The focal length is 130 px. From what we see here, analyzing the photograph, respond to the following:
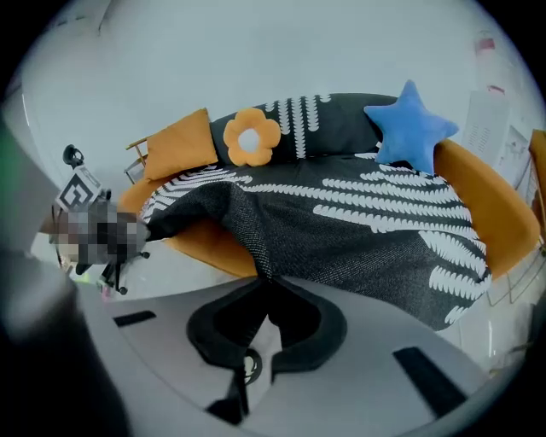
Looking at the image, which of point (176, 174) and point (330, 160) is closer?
point (330, 160)

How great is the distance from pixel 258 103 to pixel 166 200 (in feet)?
2.261

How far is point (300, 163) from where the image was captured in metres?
0.517

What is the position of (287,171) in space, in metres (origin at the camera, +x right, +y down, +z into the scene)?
(0.056, -0.181, 0.481)

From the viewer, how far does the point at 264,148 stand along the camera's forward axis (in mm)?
571

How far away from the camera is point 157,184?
66.7 centimetres

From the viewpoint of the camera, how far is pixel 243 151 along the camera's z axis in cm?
61.1

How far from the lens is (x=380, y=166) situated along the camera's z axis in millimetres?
366

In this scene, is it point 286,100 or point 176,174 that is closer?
point 286,100

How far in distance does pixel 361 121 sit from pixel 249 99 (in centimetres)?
57.5

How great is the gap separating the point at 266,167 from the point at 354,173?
0.370 m

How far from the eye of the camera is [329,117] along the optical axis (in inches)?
17.53

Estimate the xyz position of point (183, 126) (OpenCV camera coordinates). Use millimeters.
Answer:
(-562, -575, 604)

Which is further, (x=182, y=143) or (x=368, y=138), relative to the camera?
(x=182, y=143)

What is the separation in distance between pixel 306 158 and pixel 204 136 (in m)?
0.617

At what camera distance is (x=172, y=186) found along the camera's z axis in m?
0.672

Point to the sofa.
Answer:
(486, 206)

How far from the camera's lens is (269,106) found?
513 mm
